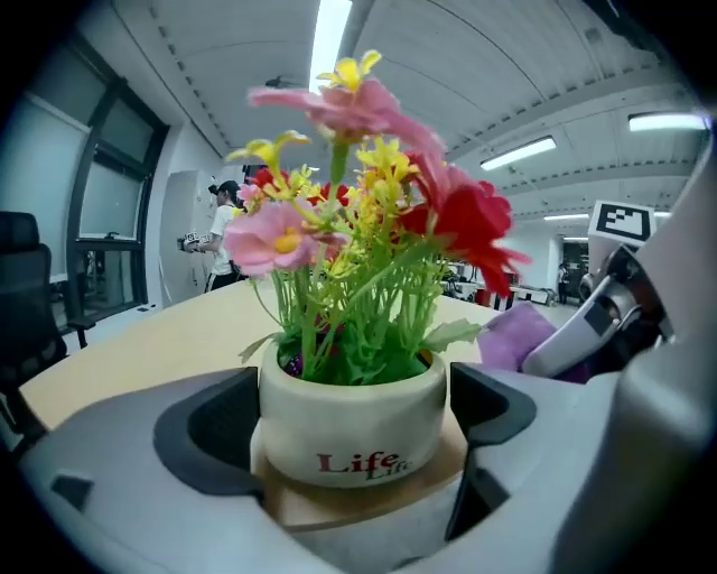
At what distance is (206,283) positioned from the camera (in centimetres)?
169.5

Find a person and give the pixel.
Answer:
[226,225]

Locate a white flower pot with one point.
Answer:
[352,420]
